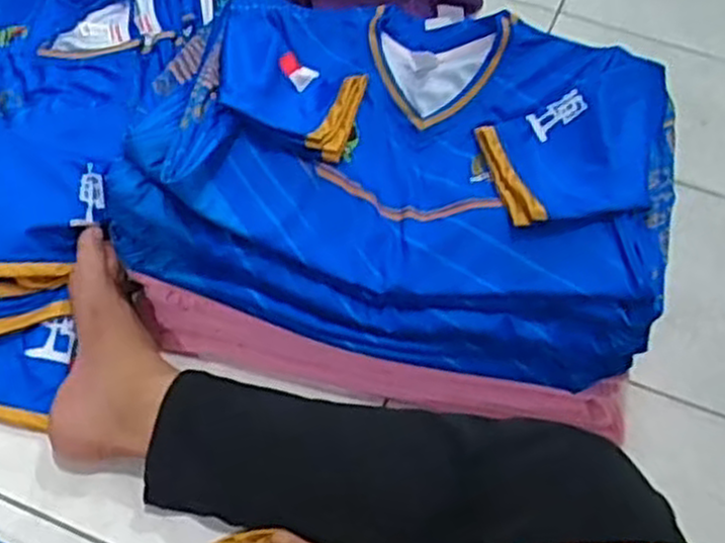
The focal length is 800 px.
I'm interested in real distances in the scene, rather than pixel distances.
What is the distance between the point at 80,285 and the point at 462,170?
406mm

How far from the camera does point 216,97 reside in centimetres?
75.6

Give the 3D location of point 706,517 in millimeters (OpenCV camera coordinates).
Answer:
(371, 265, 881)

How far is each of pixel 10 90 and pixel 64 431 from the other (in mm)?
494

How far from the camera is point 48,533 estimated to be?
0.724 metres

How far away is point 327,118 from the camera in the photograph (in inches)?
32.75

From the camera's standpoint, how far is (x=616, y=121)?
79.9 centimetres

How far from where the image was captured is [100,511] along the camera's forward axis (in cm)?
74.0

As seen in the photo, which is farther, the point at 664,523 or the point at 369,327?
the point at 369,327

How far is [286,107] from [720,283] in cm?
60.6

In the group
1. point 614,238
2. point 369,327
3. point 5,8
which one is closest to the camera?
point 614,238

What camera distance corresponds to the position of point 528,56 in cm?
85.2

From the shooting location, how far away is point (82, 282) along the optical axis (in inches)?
32.06

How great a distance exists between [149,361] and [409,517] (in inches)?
11.46

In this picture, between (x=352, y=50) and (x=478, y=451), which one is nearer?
(x=478, y=451)

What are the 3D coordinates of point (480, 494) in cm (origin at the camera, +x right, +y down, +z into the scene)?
(9.5, 17.9, 65.0)

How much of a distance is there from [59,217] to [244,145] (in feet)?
0.730

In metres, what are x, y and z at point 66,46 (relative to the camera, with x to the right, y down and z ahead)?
(-0.397, -0.302, 1.065)

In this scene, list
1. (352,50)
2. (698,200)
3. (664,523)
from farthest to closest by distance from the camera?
(698,200) → (352,50) → (664,523)

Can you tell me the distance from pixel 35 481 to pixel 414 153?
19.54 inches

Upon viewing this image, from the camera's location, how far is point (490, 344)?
77.7 centimetres

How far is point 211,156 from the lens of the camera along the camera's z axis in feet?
2.428

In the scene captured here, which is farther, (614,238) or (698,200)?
(698,200)
